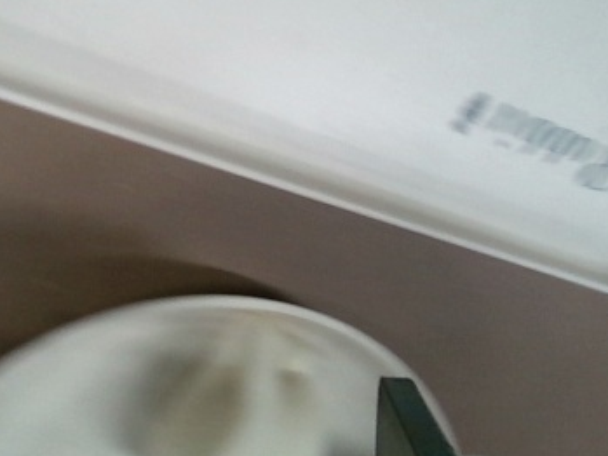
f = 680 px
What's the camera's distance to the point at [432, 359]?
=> About 25.7 centimeters.
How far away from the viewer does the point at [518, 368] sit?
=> Its depth is about 27.4 centimeters.
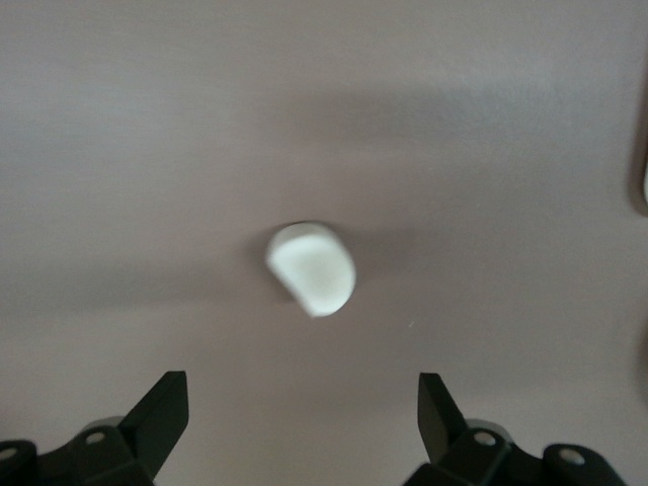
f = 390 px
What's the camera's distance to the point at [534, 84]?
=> About 26.8 centimeters.
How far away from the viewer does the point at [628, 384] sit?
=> Its depth is about 36.6 centimeters.
